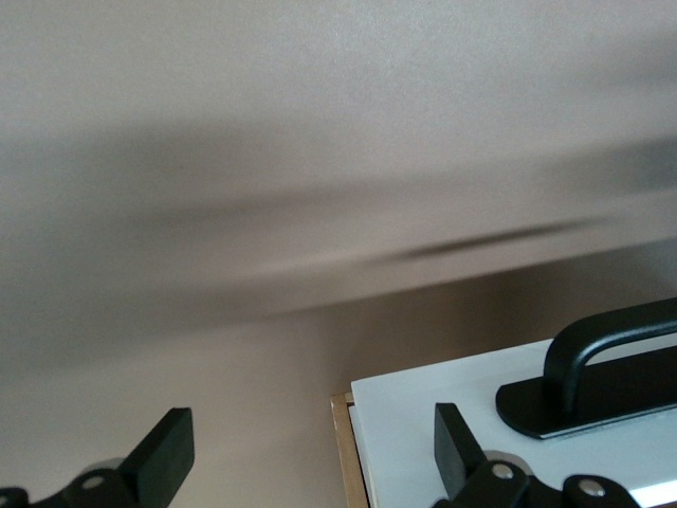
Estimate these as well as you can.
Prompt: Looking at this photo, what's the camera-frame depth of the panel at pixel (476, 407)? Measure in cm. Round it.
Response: Estimated at 18 centimeters.

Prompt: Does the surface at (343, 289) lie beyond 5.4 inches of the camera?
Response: yep

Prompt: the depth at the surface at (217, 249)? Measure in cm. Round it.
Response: About 27 centimeters.

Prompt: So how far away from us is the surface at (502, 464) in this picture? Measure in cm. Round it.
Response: The camera is 11 centimeters from the surface at (502, 464).

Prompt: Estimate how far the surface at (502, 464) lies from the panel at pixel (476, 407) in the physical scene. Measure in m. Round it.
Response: Close to 0.08 meters.

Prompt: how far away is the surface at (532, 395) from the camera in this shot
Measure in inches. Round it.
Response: The camera is 7 inches from the surface at (532, 395).

